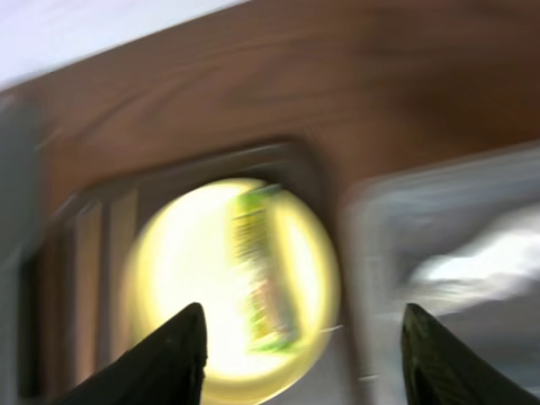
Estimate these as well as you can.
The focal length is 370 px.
lateral correction for the yellow plate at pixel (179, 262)	Left.
TCP to the yellow plate along tool axis	21.2 centimetres.
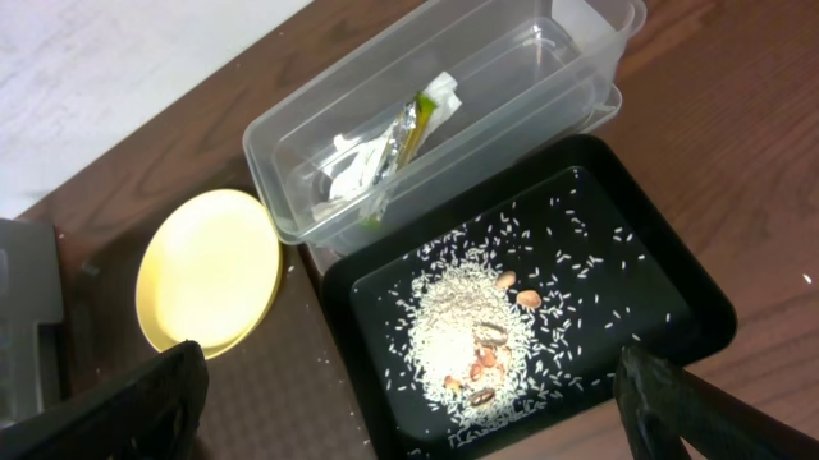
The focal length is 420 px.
lateral correction for the black tray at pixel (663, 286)	Right.
TCP to the yellow plate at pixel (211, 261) along tool axis	32.8 centimetres.
